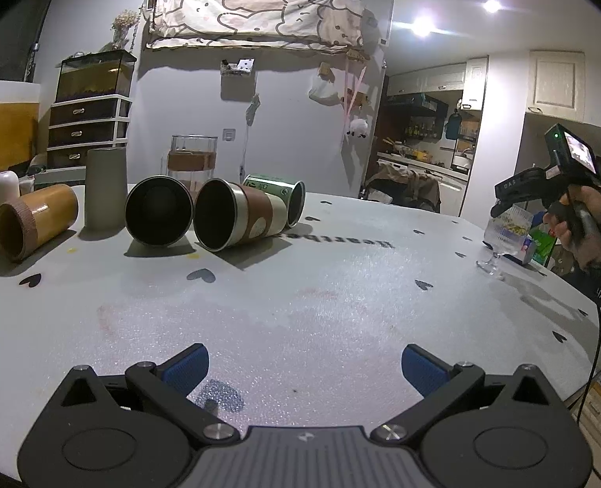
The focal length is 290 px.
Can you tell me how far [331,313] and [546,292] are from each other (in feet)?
1.483

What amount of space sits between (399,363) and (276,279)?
0.475ft

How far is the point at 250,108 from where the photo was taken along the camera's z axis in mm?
1183

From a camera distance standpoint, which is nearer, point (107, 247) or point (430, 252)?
point (107, 247)

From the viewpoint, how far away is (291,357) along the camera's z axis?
18.6 cm

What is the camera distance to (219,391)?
0.483 feet

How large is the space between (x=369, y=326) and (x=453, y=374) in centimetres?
14.7

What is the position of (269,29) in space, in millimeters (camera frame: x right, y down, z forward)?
(-137, -945, 1015)

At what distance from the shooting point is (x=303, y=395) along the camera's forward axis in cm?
15.5

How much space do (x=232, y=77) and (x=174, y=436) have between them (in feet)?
4.386

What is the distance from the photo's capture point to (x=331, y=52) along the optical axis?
111.5cm

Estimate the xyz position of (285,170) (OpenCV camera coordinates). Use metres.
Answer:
(-0.069, -0.343, 1.323)

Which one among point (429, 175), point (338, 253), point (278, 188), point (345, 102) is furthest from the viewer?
point (429, 175)

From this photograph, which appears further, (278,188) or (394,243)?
(394,243)

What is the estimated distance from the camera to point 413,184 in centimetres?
142.8

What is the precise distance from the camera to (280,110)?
1214 mm

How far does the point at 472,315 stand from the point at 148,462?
12.77 inches

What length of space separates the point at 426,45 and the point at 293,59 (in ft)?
5.282

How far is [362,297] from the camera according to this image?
28.2cm

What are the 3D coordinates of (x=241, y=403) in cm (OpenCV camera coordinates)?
(-3.3, 8.7, 14.2)

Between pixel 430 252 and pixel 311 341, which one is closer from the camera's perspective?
pixel 311 341

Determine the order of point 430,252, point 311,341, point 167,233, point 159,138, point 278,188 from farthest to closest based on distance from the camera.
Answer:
point 159,138 → point 430,252 → point 278,188 → point 167,233 → point 311,341

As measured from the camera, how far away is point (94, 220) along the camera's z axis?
0.336m
